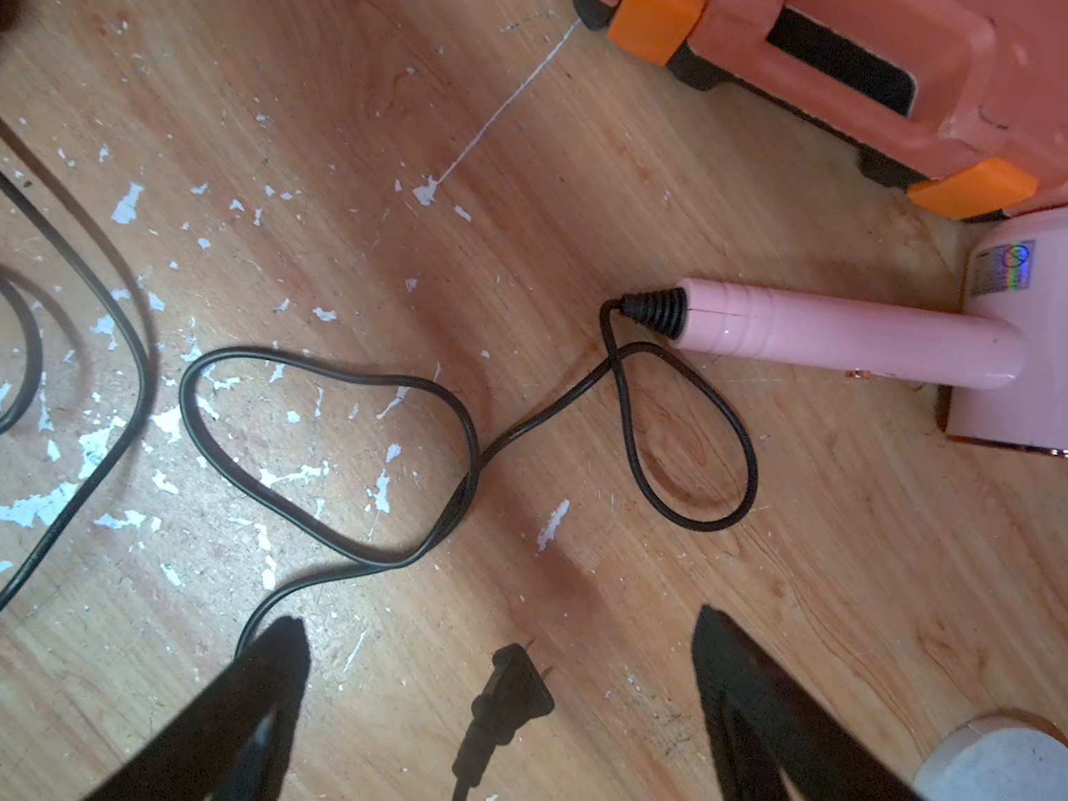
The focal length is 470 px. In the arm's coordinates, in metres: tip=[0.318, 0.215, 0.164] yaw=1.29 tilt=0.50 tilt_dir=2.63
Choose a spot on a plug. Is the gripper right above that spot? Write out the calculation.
Plug: at (510, 688)
Spot straight below the gripper: (471, 490)
Offset right in the image ≈ 0.021 m
Offset up in the image ≈ -0.095 m
Image right, in the arm's axes = (cos(yaw), sin(yaw)) = (cos(1.29), sin(1.29)) = (0.277, 0.961)
Image up, in the arm's axes = (-sin(yaw), cos(yaw)) = (-0.961, 0.277)
Move = offset right * image right + offset up * image up = 0.021 * (0.277, 0.961) + (-0.095) * (-0.961, 0.277) = (0.097, -0.006) m
Target = tip + move = (0.318, 0.215) + (0.097, -0.006) = (0.415, 0.209) m
Distance to move = sqrt(0.097^2 + (-0.006)^2) = 0.097 m
Lined up (within 0.02 m)? 0.097 >= 0.02, so no
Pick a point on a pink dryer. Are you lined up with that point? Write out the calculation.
Pink dryer: at (863, 334)
Spot straight below the gripper: (471, 490)
Offset right in the image ≈ 0.191 m
Offset up in the image ≈ 0.072 m
Image right, in the arm's axes = (cos(yaw), sin(yaw)) = (cos(1.29), sin(1.29)) = (0.277, 0.961)
Image up, in the arm's axes = (-sin(yaw), cos(yaw)) = (-0.961, 0.277)
Move = offset right * image right + offset up * image up = 0.191 * (0.277, 0.961) + 0.072 * (-0.961, 0.277) = (-0.016, 0.203) m
Target = tip + move = (0.318, 0.215) + (-0.016, 0.203) = (0.302, 0.418) m
Distance to move = sqrt((-0.016)^2 + 0.203^2) = 0.204 m
Lined up (within 0.02 m)? 0.204 >= 0.02, so no
